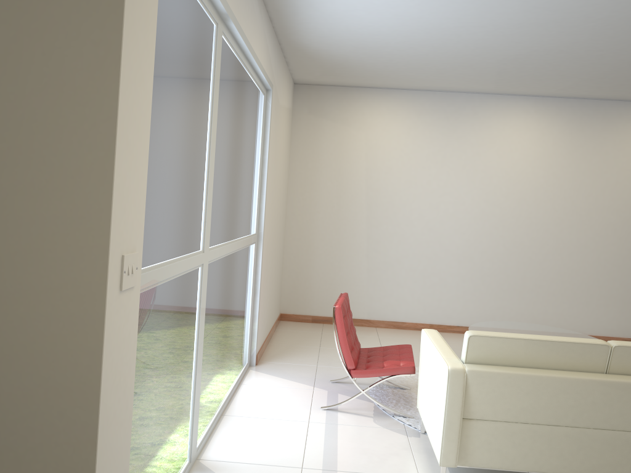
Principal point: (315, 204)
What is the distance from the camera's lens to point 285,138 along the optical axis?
6669 mm

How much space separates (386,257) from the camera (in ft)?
23.8

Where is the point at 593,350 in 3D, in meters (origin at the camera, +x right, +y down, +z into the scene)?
(1.53, 0.80, 2.99)

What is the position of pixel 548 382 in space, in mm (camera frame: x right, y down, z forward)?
(1260, 965, 2948)

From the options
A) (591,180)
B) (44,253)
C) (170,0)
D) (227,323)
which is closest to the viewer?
(44,253)

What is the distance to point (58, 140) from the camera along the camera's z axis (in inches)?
59.4

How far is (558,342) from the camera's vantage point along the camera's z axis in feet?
9.81

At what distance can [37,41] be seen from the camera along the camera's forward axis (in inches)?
59.6

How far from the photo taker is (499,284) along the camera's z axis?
719cm

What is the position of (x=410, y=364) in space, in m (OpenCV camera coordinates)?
(0.73, 1.23, 4.20)

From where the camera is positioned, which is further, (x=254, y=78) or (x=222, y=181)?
(x=254, y=78)

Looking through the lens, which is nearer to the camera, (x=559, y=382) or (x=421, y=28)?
(x=559, y=382)

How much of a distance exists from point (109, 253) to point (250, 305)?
3.71 meters

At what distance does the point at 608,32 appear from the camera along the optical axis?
4.63 metres

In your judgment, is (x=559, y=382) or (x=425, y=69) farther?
(x=425, y=69)

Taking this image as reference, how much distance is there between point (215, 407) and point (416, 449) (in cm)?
140

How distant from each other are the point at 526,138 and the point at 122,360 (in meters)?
6.62

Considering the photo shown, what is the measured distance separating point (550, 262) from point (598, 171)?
134cm

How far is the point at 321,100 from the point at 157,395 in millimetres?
5376

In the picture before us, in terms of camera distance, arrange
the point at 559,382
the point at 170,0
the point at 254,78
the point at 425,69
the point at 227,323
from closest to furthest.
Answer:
the point at 170,0
the point at 559,382
the point at 227,323
the point at 254,78
the point at 425,69

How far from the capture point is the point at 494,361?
3047mm

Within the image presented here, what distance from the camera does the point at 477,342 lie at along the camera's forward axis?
9.91ft

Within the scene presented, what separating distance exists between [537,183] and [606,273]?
1476 mm
